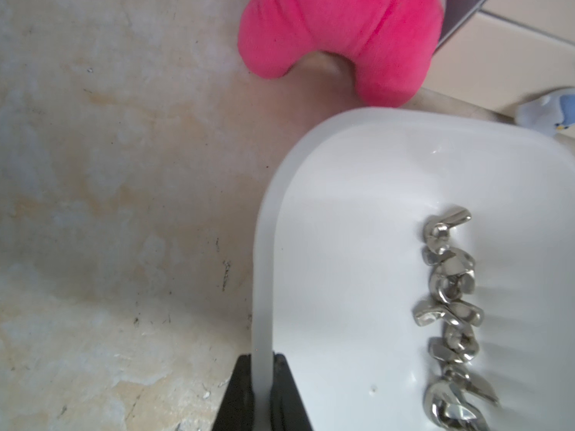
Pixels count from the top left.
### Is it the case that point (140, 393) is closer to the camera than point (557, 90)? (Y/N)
Y

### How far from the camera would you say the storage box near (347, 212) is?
16.2 cm

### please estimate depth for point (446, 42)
15.2 cm

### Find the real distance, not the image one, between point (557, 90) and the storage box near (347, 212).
13.9 cm

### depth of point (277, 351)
14.4 cm

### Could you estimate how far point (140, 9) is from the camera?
15.9 cm

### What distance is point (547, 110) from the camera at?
16.7 cm

